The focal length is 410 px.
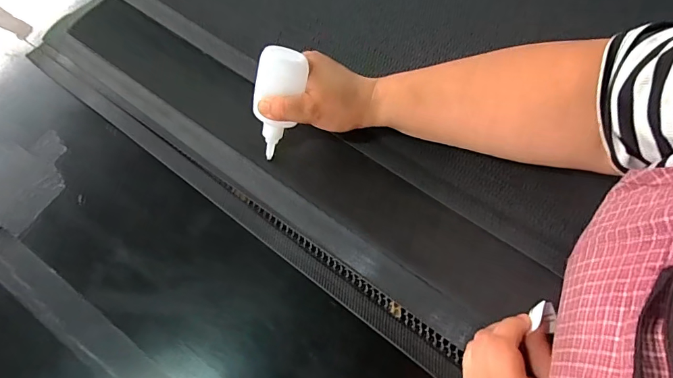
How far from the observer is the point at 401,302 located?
1.317 ft

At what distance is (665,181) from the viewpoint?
9.34 inches

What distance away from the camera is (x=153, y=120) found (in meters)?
0.50

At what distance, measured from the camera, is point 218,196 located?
1.521 feet

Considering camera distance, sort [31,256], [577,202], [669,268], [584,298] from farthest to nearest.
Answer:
[31,256] → [577,202] → [584,298] → [669,268]

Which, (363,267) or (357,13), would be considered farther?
(357,13)

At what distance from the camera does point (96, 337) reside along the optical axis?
420 millimetres

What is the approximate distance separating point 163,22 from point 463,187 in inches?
17.32

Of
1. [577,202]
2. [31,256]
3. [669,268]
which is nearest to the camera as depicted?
[669,268]

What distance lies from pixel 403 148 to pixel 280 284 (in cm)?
19.4

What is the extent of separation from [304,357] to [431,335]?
0.409 ft

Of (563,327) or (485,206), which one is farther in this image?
(485,206)

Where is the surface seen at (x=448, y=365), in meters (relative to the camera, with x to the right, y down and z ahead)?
(0.103, 0.163, 0.378)

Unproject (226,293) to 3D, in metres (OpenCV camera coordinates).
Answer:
(-0.115, 0.109, 0.428)

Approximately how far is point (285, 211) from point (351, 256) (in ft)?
0.29

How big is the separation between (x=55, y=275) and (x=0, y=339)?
8.2 cm

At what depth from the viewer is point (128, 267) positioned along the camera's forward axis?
44.4 cm

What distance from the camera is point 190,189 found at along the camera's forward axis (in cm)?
47.4

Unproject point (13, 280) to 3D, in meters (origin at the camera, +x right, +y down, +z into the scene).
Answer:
(-0.352, 0.100, 0.446)

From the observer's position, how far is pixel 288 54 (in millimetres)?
381

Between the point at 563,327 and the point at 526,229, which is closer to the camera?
the point at 563,327

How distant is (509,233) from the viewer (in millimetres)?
399

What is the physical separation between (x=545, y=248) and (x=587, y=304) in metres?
0.15
